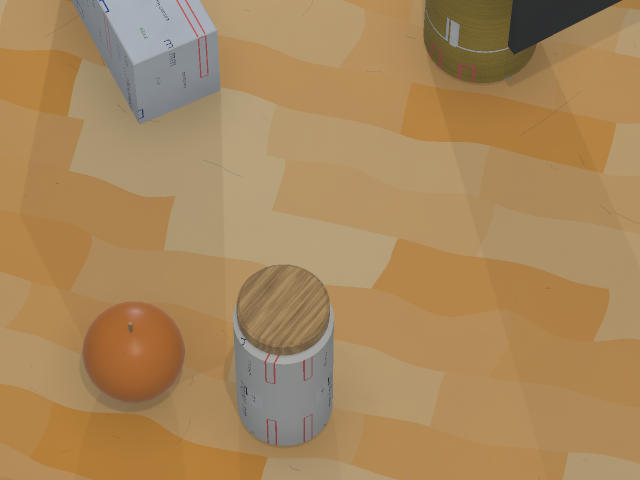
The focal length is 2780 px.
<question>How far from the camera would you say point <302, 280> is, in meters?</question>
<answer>1.70</answer>
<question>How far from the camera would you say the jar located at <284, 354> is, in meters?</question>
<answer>1.69</answer>
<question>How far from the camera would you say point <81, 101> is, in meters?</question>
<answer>1.93</answer>
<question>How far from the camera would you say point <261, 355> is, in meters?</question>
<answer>1.70</answer>
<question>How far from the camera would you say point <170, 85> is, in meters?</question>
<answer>1.90</answer>
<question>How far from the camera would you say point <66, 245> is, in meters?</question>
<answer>1.88</answer>
